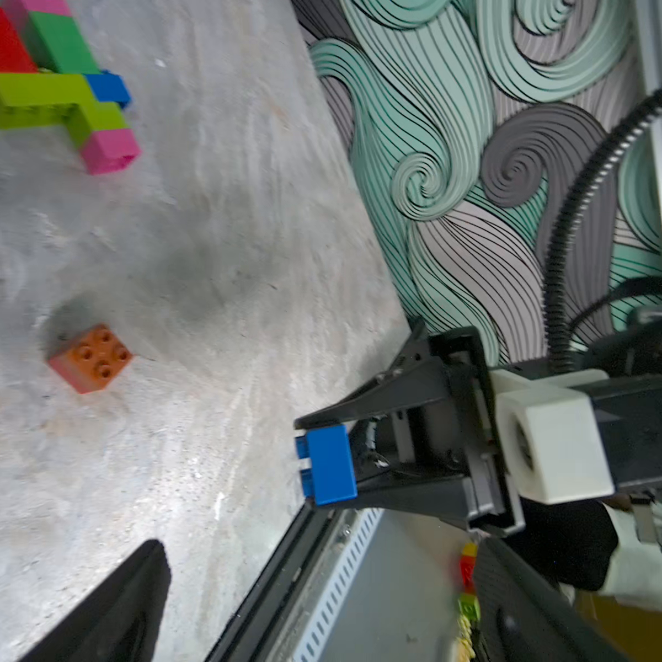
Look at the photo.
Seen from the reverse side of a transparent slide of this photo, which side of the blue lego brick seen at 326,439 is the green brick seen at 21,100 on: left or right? right
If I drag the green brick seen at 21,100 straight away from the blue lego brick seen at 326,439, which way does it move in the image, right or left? left
